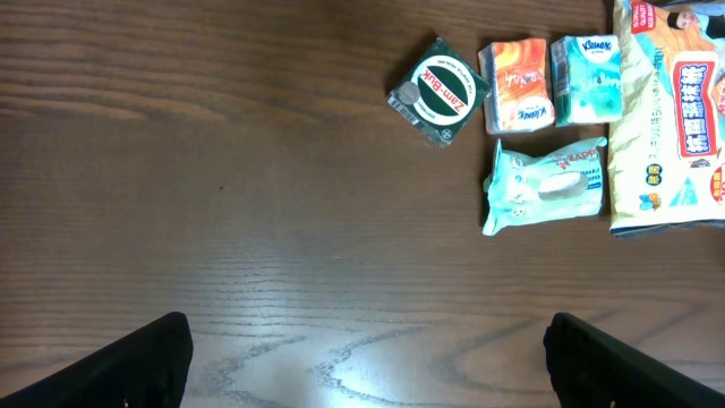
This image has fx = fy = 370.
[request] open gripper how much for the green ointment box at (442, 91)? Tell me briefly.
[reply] Side to side, the width of the green ointment box at (442, 91) is about 5.9 cm.
